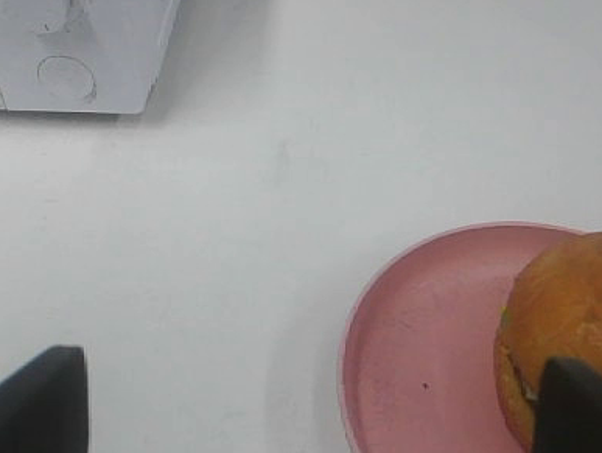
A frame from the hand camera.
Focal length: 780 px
The image puts the surface at [234, 452] at a depth of 38 cm.
The surface at [311, 53] lies at roughly 59 cm from the camera.
In camera coordinates, the surface at [543, 235] has a depth of 43 cm.
A straight line from the surface at [137, 397] to the surface at [190, 35] would be 32 cm long.
Measured from the camera, the surface at [458, 285] is 43 cm away.
The estimated depth of the surface at [311, 136] from the camera is 53 cm.
